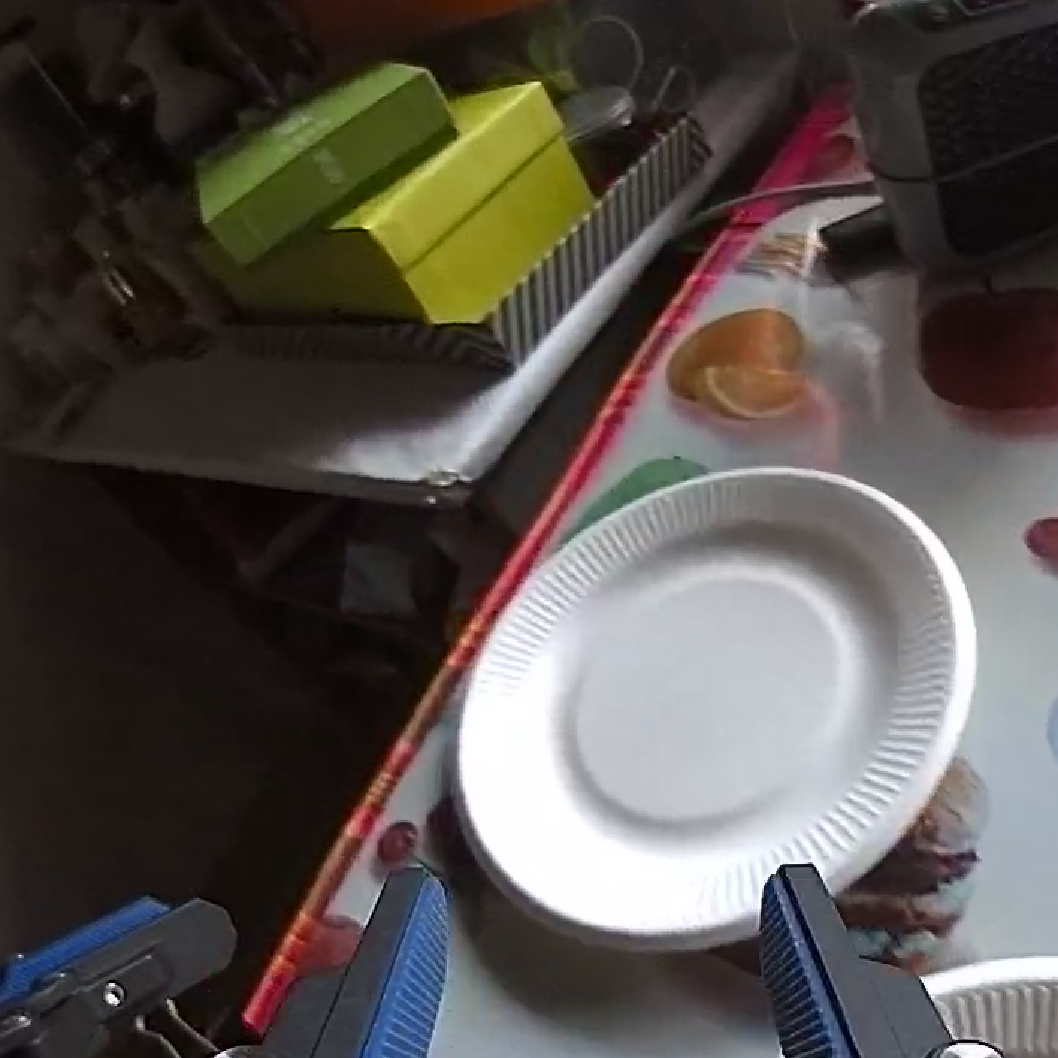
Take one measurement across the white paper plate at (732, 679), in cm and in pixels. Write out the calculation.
Actual size ≈ 17.3 cm
Edges: (473, 838), (958, 573)
Size in pixels = √((958 - 473)² + (838 - 573)²) = 553 px
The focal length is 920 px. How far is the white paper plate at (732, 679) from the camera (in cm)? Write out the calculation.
Depth = focal length × actual size / size in pixels = 920 × 17.3 / 553 = 28.8 cm
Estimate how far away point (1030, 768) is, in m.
0.24
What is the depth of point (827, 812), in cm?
24.7
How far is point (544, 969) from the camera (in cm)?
27.3
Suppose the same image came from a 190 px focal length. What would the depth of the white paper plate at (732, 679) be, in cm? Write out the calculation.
Depth = focal length × actual size / size in pixels = 190 × 17.3 / 553 = 5.9 cm
